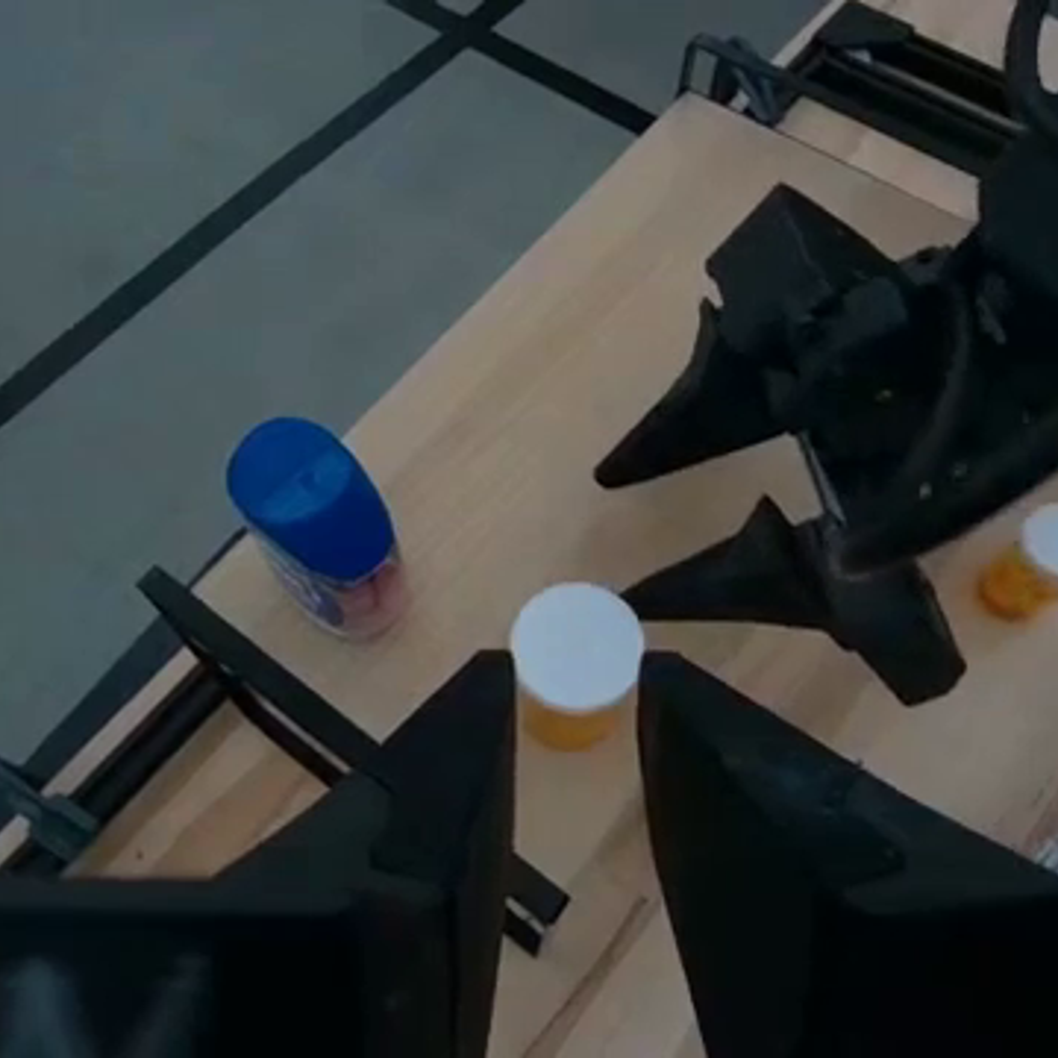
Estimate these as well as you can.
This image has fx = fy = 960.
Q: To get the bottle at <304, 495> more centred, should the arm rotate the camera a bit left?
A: yes
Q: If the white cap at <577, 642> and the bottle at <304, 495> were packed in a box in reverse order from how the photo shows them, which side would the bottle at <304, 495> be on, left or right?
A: right
